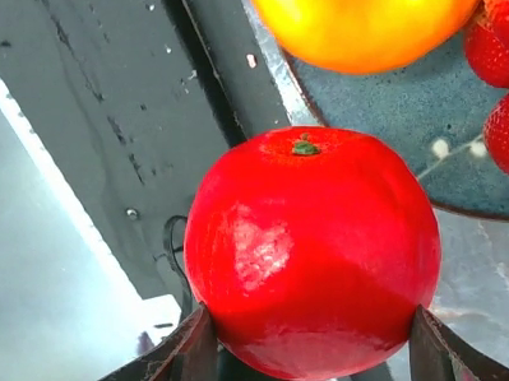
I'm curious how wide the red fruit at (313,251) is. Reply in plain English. Measured across, the red fruit at (313,251) comes to 7.1 centimeters.
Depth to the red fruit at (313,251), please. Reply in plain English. In this image, the depth of the red fruit at (313,251) is roughly 11.9 centimeters.
